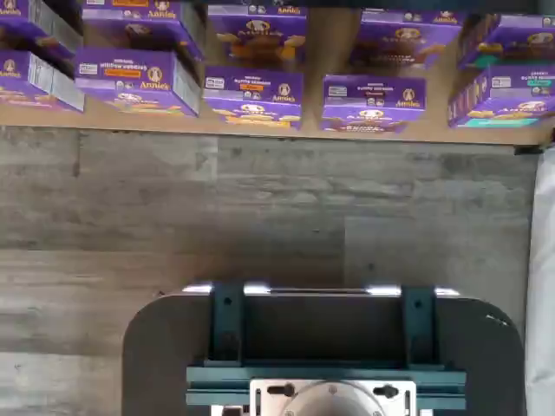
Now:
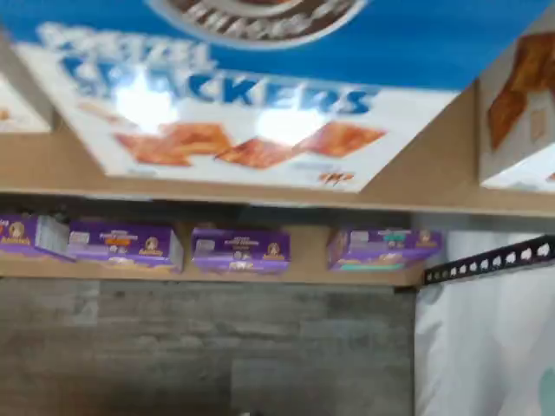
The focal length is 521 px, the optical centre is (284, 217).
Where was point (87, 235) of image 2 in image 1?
[221, 80]
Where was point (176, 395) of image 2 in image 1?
[293, 247]
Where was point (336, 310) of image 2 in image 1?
[451, 171]
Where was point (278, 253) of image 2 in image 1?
[413, 100]
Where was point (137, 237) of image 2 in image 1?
[270, 83]
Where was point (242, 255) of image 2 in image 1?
[375, 101]
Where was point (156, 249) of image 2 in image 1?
[289, 95]
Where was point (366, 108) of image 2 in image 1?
out of view
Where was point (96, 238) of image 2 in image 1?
[231, 84]
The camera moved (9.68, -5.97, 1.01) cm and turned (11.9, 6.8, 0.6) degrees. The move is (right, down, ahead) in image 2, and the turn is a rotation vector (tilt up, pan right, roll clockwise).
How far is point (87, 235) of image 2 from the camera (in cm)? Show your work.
In image 1: (221, 80)
Lens distortion: small
Corrected for the turn = (221, 80) rotated by (-11.9, -6.8, -0.6) degrees = (159, 191)
Shift in x = 159 - 87 = 72 px
Pixels from centre = 159 - 284 = -125 px
Depth = (focal length * move right - pixels from centre * move ahead) / shift = (521 * 9.68 - (-125) * 1.01) / 72 = (5043.28 - (-126.25)) / 72 = 5169.53 / 72 = 71.8 cm
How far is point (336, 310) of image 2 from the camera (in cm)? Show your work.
In image 1: (451, 171)
Lens distortion: small
Corrected for the turn = (451, 171) rotated by (-11.9, -6.8, -0.6) degrees = (385, 278)
Shift in x = 385 - 336 = 49 px
Pixels from centre = 385 - 284 = 101 px
Depth = (focal length * move right - pixels from centre * move ahead) / shift = (521 * 9.68 - 101 * 1.01) / 49 = (5043.28 - 102.01) / 49 = 4941.27 / 49 = 100.8 cm
